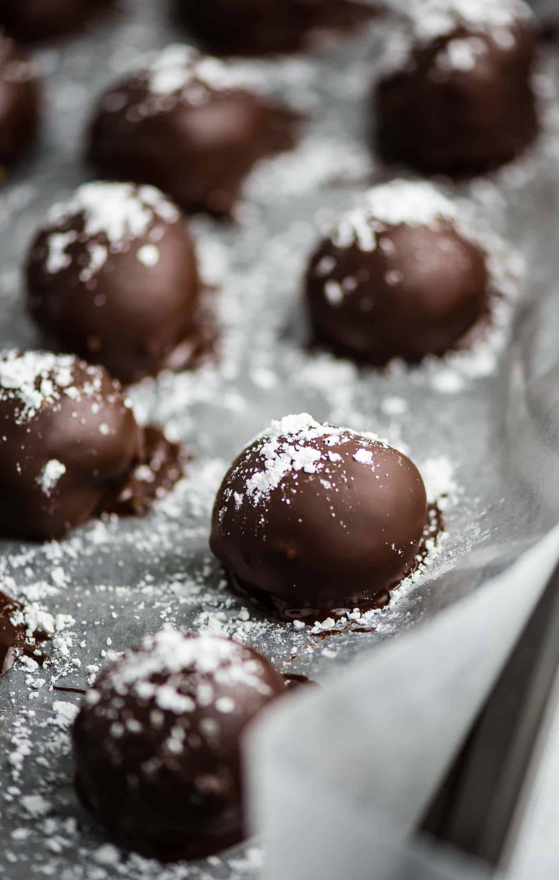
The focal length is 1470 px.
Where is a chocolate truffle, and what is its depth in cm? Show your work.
Pixel: (172, 742)
Opposite edges: (138, 851), (203, 636)
Size in the image = √((203 - 138)² + (851 - 636)²) = 225 px
Real size ≈ 3.0 cm
Depth = focal length · real size / size in the image = 1470 · 3.0 / 225 = 19.6 cm
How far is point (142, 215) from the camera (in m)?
0.276
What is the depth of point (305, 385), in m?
0.280
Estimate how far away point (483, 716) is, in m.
0.190
